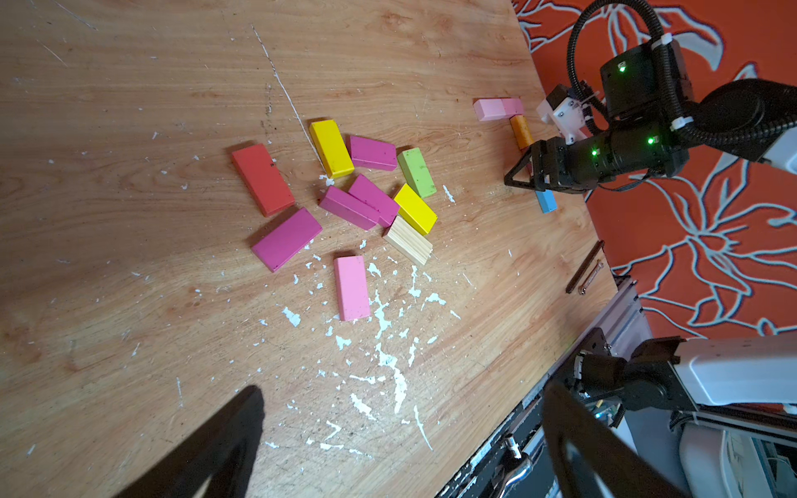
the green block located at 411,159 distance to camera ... 0.356 m
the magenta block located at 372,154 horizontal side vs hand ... left
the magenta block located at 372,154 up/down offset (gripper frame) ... 0.025 m up
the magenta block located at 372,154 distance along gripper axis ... 0.273 m
